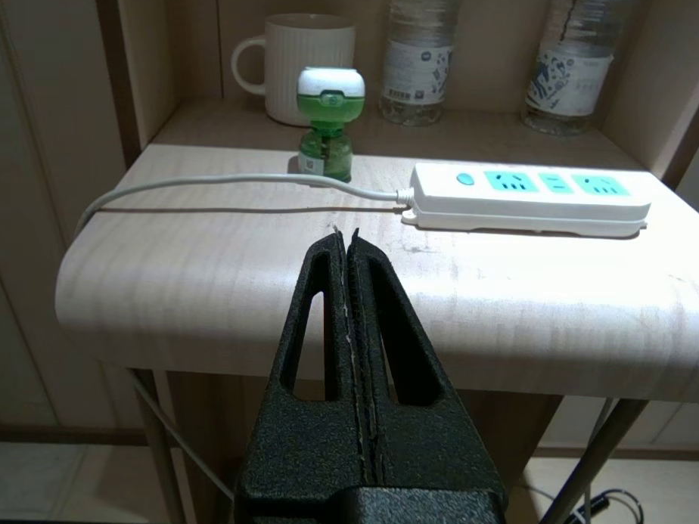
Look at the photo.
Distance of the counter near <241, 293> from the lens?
27.5 cm
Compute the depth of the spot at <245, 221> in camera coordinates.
32.2 cm
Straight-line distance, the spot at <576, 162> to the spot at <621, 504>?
65.4 cm
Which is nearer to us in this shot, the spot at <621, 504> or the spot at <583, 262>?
The spot at <583, 262>
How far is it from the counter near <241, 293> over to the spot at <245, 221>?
6.5 cm
